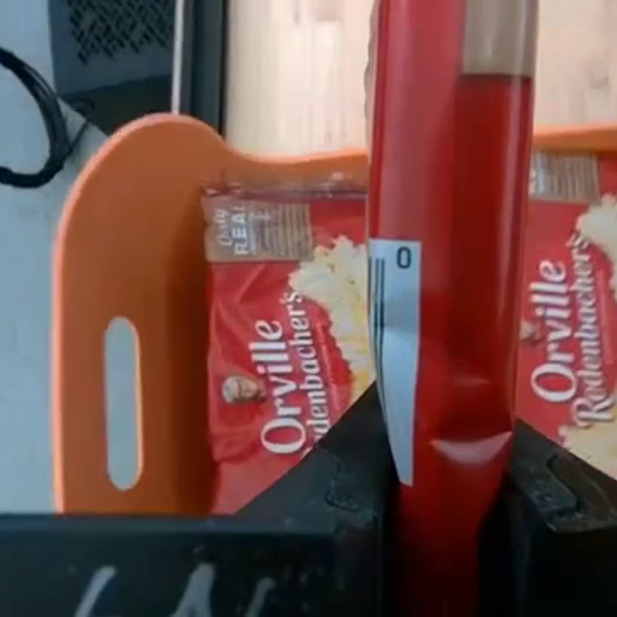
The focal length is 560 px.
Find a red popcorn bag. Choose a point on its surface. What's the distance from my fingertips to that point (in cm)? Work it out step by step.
Where the fingertips would meet: at (424, 411), depth ≈ 11.0 cm
Red popcorn bag: at (458, 43), depth ≈ 6.2 cm
Forward = object depth - fingertip depth = 6.2 - 11.0 = -4.8 cm
Right of the fingertips ≈ -0.1 cm
Down from the fingertips ≈ -4.9 cm
Straight-line distance = √(forward² + right² + down²) = √((-4.8)² + (-0.1)² + (-4.9)²) = 6.9 cm
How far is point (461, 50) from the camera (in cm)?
6.2
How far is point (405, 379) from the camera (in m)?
0.068
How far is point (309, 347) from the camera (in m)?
0.204
